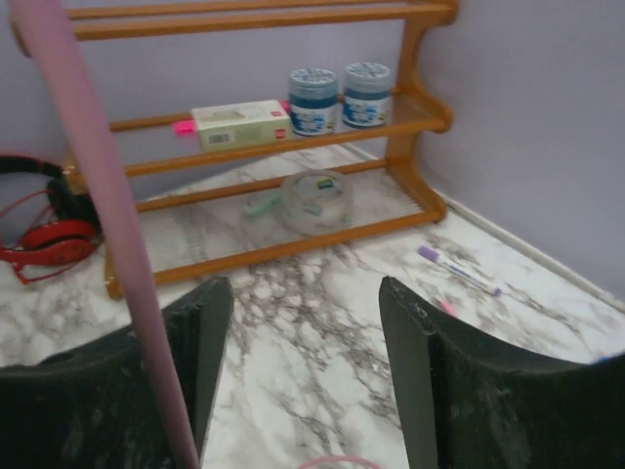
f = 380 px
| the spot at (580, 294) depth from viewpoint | 509 millimetres |
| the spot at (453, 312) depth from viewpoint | 478 millimetres |
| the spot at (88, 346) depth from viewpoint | 85 millimetres |
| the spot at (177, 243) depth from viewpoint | 569 millimetres |
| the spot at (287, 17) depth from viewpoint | 421 millimetres |
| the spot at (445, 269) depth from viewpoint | 542 millimetres |
